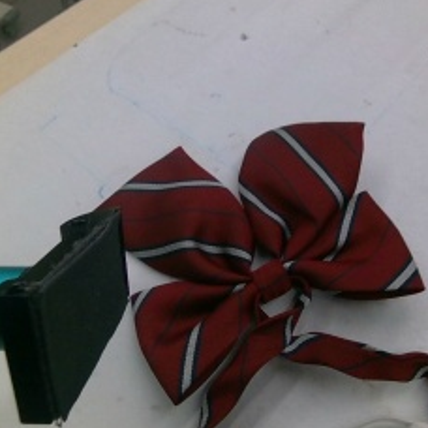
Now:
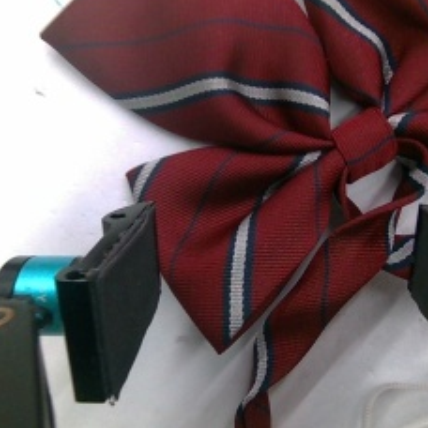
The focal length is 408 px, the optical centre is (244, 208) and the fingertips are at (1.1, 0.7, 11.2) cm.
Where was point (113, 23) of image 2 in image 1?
[133, 208]
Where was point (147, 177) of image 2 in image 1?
[143, 298]
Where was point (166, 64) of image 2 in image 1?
[160, 232]
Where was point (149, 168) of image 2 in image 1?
[144, 293]
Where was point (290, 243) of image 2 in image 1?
[222, 337]
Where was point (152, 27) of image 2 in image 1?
[155, 211]
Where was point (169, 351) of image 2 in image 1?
[145, 416]
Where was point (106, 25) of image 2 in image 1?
[128, 210]
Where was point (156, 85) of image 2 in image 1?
[154, 244]
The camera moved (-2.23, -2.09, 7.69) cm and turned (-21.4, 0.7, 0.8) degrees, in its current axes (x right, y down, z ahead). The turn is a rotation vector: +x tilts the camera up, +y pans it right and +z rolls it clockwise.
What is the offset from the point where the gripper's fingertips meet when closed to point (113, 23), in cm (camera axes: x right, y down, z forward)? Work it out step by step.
Same point in image 1: (133, 208)
Lens distortion: small
With the camera's turn undone = (133, 208) rotated by (21.4, -0.7, -0.8) degrees = (118, 50)
Parallax in y = 50 − 23 = 27 px
Pixels from centre = 50 − 208 = -158 px
Depth = (focal length × move down − pixels from centre × move ahead) ÷ parallax = (408 × (-2.09) − (-158) × 7.69) ÷ 27 = (-852.72 − (-1215.02)) ÷ 27 = 362.3 ÷ 27 = 13.4 cm
Right of the camera = (x − centre x) × depth ÷ focal length = (113 − 244) × 13.4 ÷ 408 = -4.3 cm
Down from the camera = (y − centre y) × depth ÷ focal length = (23 − 208) × 13.4 ÷ 408 = -6.1 cm
Offset = (right, down, depth) − fingertips = (-4.3, -6.1, 13.4) − (1.1, 0.7, 11.2) = (-5.4, -6.8, 2.2) cm
Between the fingers? no
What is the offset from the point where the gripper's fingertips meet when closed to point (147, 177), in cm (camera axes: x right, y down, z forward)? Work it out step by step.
Same point in image 1: (143, 298)
Lens distortion: small
With the camera's turn undone = (143, 298) rotated by (21.4, -0.7, -0.8) degrees = (139, 145)
Parallax in y = 145 − 177 = -32 px
Pixels from centre = 145 − 208 = -63 px
Depth = (focal length × move down − pixels from centre × move ahead) ÷ parallax = (408 × (-2.09) − (-63) × 7.69) ÷ (-32) = (-852.72 − (-484.47)) ÷ (-32) = -368.25 ÷ (-32) = 11.5 cm
Right of the camera = (x − centre x) × depth ÷ focal length = (147 − 244) × 11.5 ÷ 408 = -2.7 cm
Down from the camera = (y − centre y) × depth ÷ focal length = (177 − 208) × 11.5 ÷ 408 = -0.9 cm
Offset = (right, down, depth) − fingertips = (-2.7, -0.9, 11.5) − (1.1, 0.7, 11.2) = (-3.8, -1.6, 0.3) cm
Between the fingers? maybe
